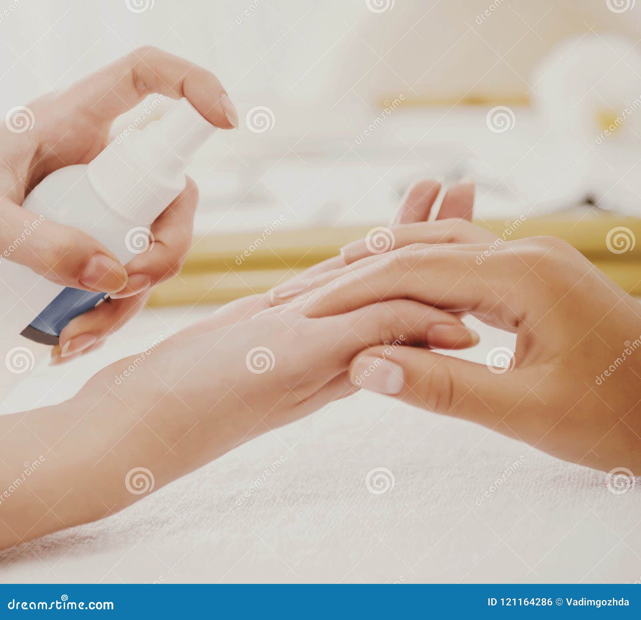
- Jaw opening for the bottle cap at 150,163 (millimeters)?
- 27 mm
